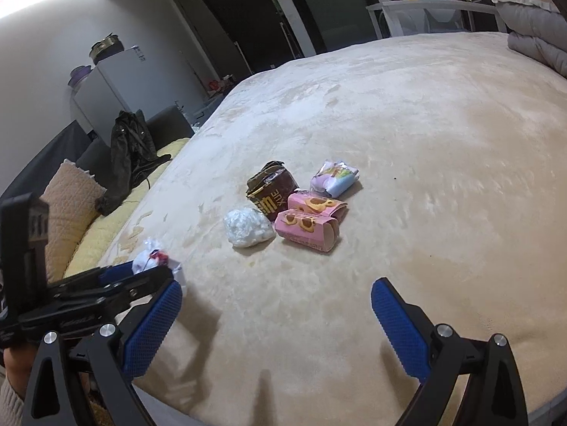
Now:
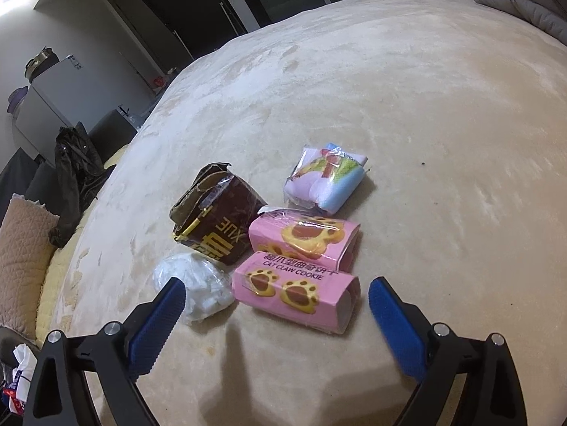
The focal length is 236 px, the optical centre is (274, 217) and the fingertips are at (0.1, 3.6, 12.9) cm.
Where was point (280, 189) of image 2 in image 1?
[308, 183]
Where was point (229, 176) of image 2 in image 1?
[282, 168]
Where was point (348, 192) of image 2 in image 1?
[344, 186]
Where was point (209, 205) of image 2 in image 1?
[270, 181]
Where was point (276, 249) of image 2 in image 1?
[300, 208]
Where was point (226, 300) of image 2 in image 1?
[268, 234]
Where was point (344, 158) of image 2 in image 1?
[344, 168]
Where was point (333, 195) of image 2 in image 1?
[335, 186]
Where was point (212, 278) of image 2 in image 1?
[262, 222]
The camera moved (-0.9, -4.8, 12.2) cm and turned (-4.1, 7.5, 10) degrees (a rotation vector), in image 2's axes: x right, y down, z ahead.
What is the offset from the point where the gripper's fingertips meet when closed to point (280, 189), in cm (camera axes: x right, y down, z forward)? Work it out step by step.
In image 1: (308, 183)
Lens distortion: small
Without the rotation = (308, 183) rotated by (4.1, -7.5, -10) degrees = (269, 163)
Disparity in y = 163 − 189 = -26 px
Pixels from centre = 163 − 217 = -54 px
Depth = (focal length × move down − pixels from centre × move ahead) ÷ disparity = (236 × (-4.8) − (-54) × 12.2) ÷ (-26) = (-1132.8 − (-658.8)) ÷ (-26) = -474 ÷ (-26) = 18.2 cm
Right of the camera = (x − centre x) × depth ÷ focal length = (280 − 274) × 18.2 ÷ 236 = 0.5 cm
Down from the camera = (y − centre y) × depth ÷ focal length = (189 − 217) × 18.2 ÷ 236 = -2.2 cm
From the fingertips = (right, down, depth) − fingertips = (0.5, -2.2, 18.2) − (0.1, 3.6, 12.9) = (0.4, -5.8, 5.3) cm
Is that point where the fingertips would close? no
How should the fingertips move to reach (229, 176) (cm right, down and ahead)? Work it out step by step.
In image 1: (282, 168)
Lens distortion: small
Without the rotation = (282, 168) rotated by (4.1, -7.5, -10) degrees = (241, 152)
Disparity in y = 152 − 176 = -24 px
Pixels from centre = 152 − 217 = -65 px
Depth = (focal length × move down − pixels from centre × move ahead) ÷ disparity = (236 × (-4.8) − (-65) × 12.2) ÷ (-24) = (-1132.8 − (-793)) ÷ (-24) = -339.8 ÷ (-24) = 14.2 cm
Right of the camera = (x − centre x) × depth ÷ focal length = (229 − 274) × 14.2 ÷ 236 = -2.7 cm
Down from the camera = (y − centre y) × depth ÷ focal length = (176 − 217) × 14.2 ÷ 236 = -2.5 cm
From the fingertips = (right, down, depth) − fingertips = (-2.7, -2.5, 14.2) − (0.1, 3.6, 12.9) = (-2.8, -6.1, 1.3) cm
Is that point where the fingertips would close? no
